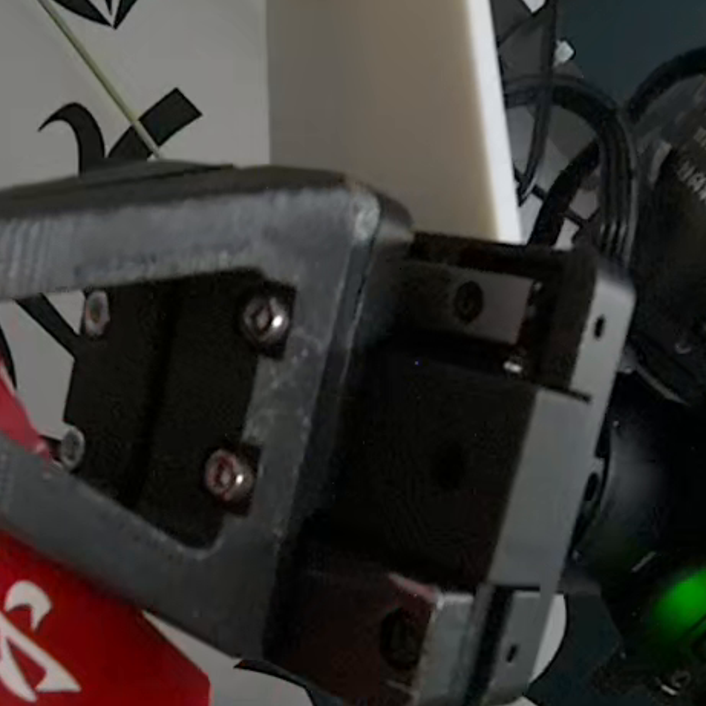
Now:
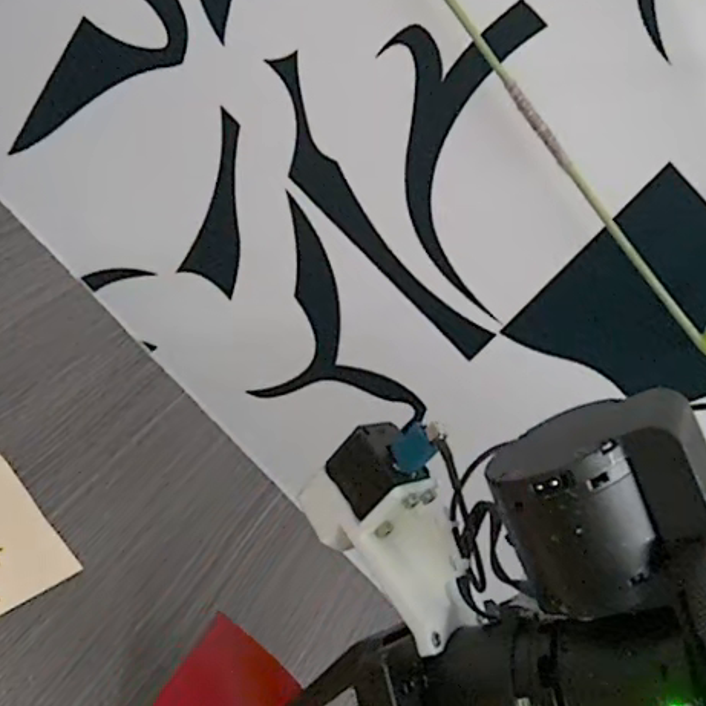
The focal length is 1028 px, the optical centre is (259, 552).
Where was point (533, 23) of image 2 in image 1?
[188, 112]
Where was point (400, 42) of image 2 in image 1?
[61, 118]
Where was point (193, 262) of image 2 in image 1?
out of view
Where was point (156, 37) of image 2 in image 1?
out of view
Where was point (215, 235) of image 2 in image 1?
out of view
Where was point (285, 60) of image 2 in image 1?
out of view
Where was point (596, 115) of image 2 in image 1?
hidden
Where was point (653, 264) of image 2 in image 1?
hidden
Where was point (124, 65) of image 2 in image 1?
out of view
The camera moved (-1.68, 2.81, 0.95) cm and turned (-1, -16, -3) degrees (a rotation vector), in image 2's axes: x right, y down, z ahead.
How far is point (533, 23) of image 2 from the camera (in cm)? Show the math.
Same point in image 1: (188, 112)
Lens distortion: small, but non-square pixels can throw off triangulation
Depth by eye ≈ 58.4 cm
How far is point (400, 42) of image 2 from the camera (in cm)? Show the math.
Same point in image 1: (61, 118)
Lens distortion: small, but non-square pixels can throw off triangulation
Depth by eye ≈ 61.5 cm
